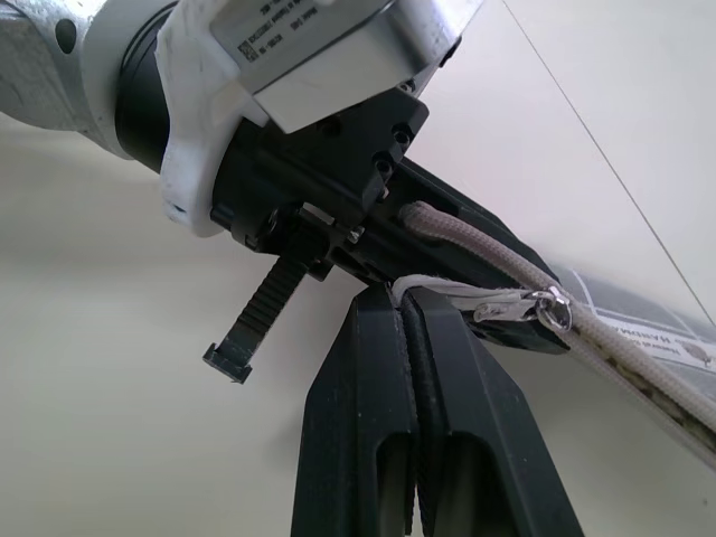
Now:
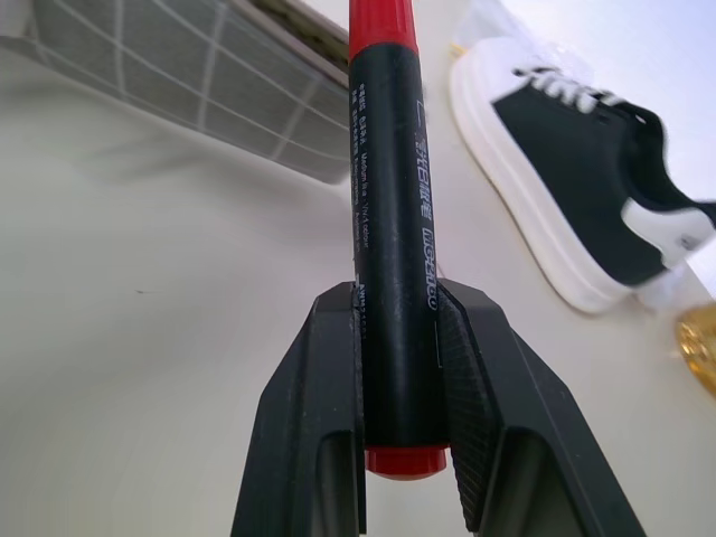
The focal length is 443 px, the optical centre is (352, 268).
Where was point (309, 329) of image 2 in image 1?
on the gripper
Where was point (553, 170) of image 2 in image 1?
out of view
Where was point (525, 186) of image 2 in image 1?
out of view
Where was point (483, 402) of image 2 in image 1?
on the gripper
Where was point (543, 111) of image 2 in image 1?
out of view
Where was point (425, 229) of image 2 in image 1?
moved
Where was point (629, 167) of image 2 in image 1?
out of view
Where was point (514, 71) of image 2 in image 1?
out of view
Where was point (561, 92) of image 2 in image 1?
out of view
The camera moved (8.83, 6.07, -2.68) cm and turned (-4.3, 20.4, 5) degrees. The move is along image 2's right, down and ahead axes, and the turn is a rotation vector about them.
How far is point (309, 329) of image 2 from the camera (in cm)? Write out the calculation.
Same point in image 1: it moves with the camera, so can't triangulate
Depth: about 7.2 cm
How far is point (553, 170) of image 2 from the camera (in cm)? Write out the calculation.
Same point in image 1: out of view, so can't triangulate
Depth: about 32.4 cm
